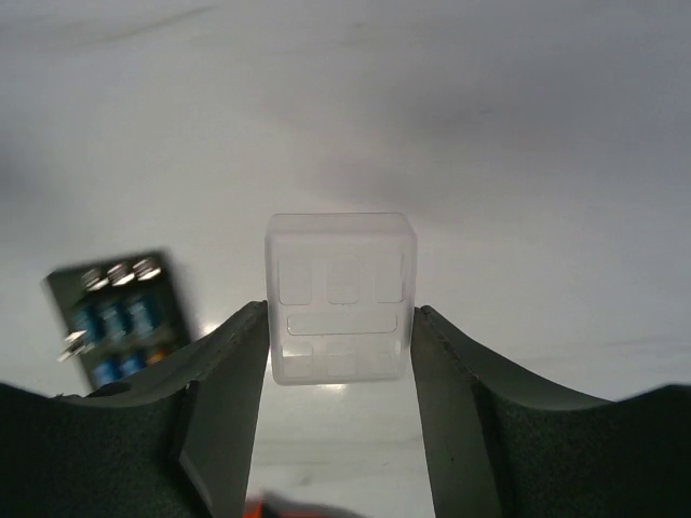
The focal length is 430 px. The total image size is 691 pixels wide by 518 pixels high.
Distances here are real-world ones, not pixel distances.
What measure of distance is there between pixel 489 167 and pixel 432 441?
0.492ft

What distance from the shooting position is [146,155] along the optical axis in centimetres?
21.5

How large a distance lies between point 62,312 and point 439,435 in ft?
0.751

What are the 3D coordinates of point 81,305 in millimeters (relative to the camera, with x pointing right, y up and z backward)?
(-142, -23, -224)

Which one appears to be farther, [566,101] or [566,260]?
[566,260]

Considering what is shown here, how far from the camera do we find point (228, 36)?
199 millimetres

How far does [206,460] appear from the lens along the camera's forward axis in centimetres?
8.2

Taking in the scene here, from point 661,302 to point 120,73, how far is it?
31.4cm

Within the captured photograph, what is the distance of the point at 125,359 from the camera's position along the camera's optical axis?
228 mm

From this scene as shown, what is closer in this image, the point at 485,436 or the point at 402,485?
the point at 485,436

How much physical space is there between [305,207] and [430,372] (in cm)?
13.0

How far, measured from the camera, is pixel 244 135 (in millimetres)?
213

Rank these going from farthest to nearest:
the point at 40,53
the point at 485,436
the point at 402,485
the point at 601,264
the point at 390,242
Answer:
the point at 402,485 → the point at 601,264 → the point at 40,53 → the point at 390,242 → the point at 485,436

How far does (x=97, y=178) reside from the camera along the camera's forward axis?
8.59 inches

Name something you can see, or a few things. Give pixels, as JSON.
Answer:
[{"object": "clear cover", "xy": [340, 286]}]

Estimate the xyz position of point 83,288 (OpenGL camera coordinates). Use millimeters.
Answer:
(-146, -15, -231)

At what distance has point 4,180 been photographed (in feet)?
0.716

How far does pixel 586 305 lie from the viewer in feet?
0.792
